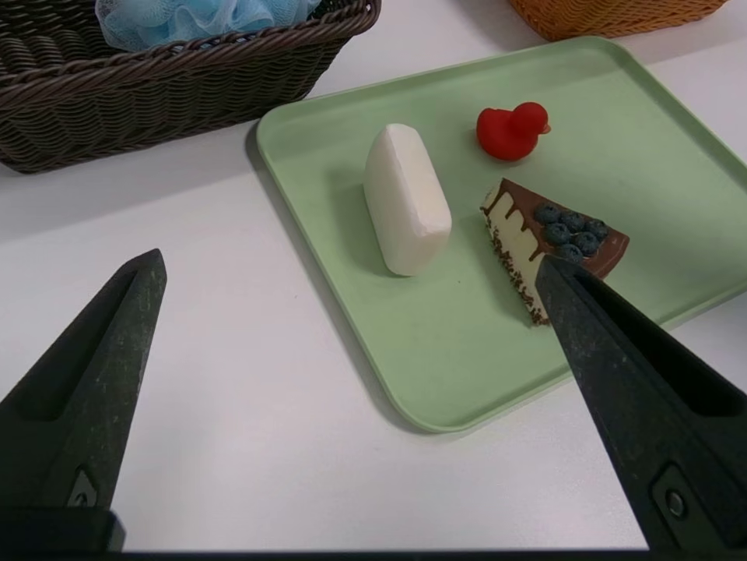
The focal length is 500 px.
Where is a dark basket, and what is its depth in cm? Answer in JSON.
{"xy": [33, 118], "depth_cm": 28.5}
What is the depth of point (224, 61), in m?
0.291
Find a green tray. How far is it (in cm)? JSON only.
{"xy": [631, 162], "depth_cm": 42.0}
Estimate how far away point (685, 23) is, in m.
0.537
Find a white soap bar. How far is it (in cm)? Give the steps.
Location: (406, 199)
Edges: (384, 128), (426, 265)
Apparent span = √((426 - 384)² + (265 - 128)²) = 143 px
True span ≈ 9.1 cm
Distance = focal length · true span / apparent span = 500 · 9.1 / 143 = 31.8 cm
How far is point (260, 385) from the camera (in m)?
0.295
